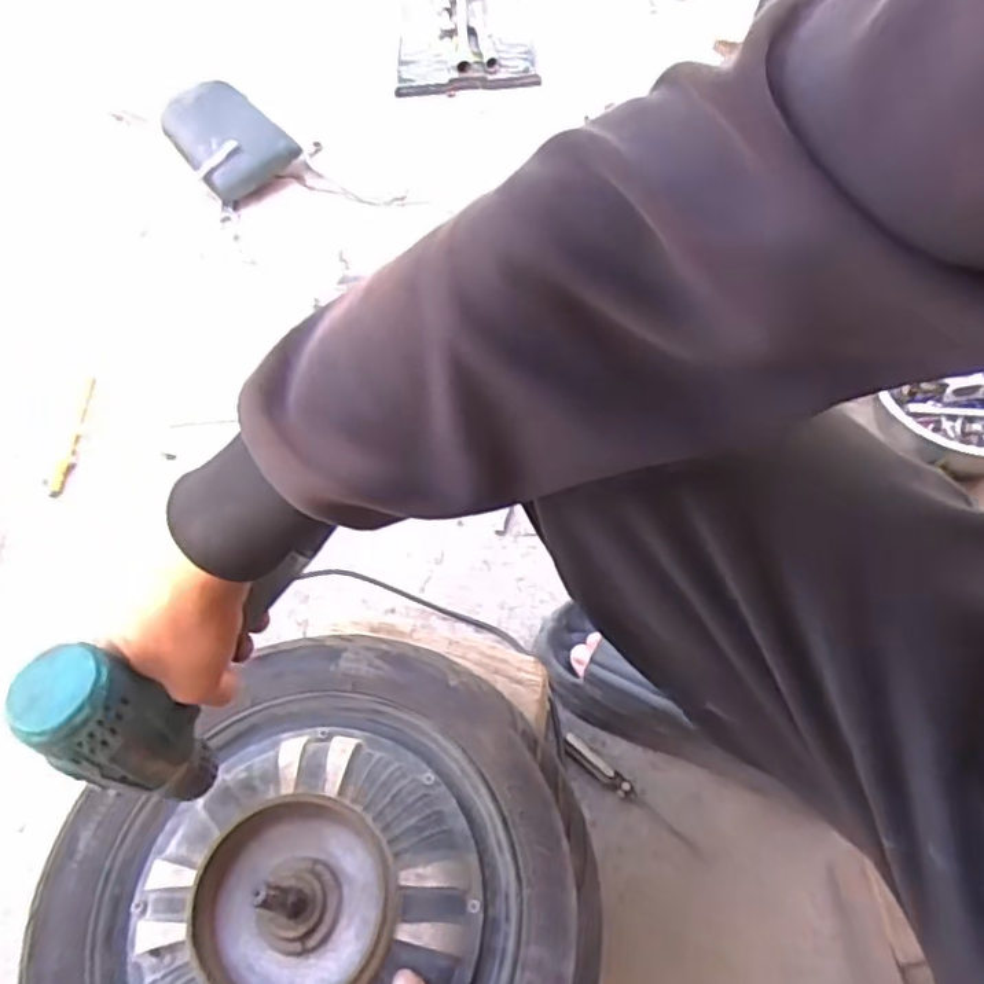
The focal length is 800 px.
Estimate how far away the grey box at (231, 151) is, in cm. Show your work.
Edge pixels: (183, 91), (269, 185)
True span ≈ 18.7 cm
Span in the image = √((269 − 183)² + (185 − 91)²) = 127 px
Distance = focal length × true span / span in the image = 800 × 18.7 / 127 = 117.8 cm
